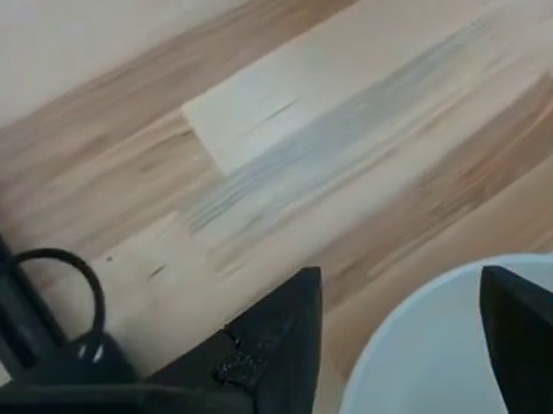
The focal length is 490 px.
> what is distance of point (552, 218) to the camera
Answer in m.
Depth: 0.256 meters.
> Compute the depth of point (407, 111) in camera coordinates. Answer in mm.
It's roughly 263 millimeters from the lens.
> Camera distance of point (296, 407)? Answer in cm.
About 8.0 centimeters.
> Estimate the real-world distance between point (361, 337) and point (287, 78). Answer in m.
About 0.143 meters.
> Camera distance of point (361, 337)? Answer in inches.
Point (361, 337) sits about 10.0 inches away.
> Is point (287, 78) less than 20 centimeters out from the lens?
No.
